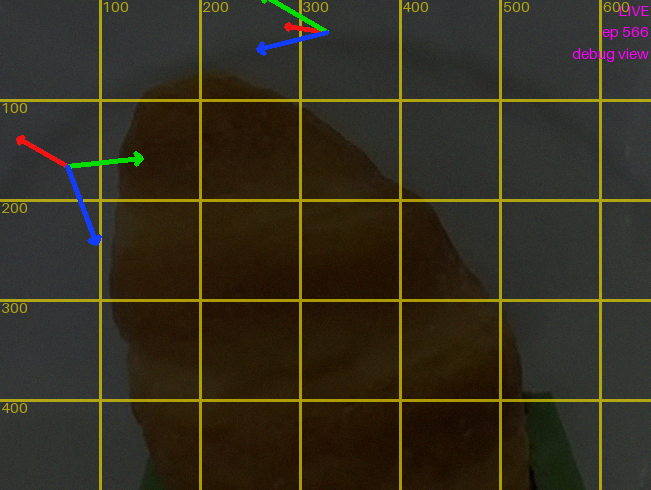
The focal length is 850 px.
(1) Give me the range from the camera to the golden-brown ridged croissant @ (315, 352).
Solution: 112 mm
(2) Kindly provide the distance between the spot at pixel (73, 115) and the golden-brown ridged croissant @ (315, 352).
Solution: 55 mm
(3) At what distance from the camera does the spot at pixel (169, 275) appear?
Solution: 113 mm
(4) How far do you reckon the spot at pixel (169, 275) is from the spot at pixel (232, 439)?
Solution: 24 mm
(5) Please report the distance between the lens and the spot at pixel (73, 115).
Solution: 130 mm
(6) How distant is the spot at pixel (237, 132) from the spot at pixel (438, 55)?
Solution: 35 mm
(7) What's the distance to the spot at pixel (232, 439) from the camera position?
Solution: 112 mm
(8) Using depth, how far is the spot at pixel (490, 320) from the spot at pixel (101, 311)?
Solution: 66 mm
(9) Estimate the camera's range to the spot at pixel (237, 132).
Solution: 115 mm
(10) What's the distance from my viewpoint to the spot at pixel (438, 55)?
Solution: 128 mm
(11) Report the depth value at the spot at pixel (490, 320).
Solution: 126 mm
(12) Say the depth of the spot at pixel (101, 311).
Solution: 145 mm
